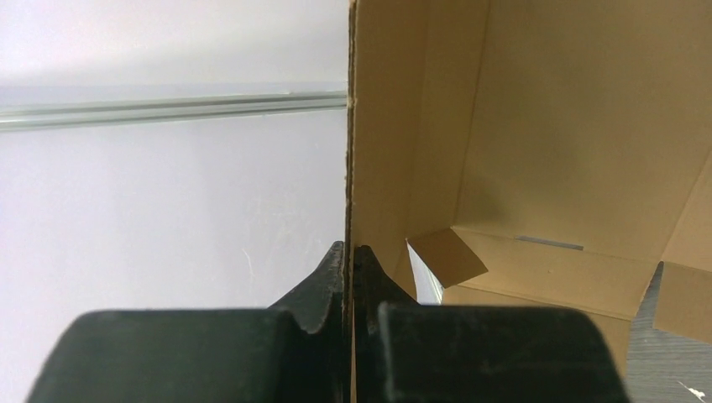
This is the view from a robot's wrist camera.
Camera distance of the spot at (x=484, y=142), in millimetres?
~338 mm

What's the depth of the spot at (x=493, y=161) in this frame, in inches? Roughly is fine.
~13 in

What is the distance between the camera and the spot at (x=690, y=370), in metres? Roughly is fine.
~0.34 m

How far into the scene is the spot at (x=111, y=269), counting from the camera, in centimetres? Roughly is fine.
~55 cm

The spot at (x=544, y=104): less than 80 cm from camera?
yes

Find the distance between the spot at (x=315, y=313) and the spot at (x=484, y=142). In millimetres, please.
~305 mm

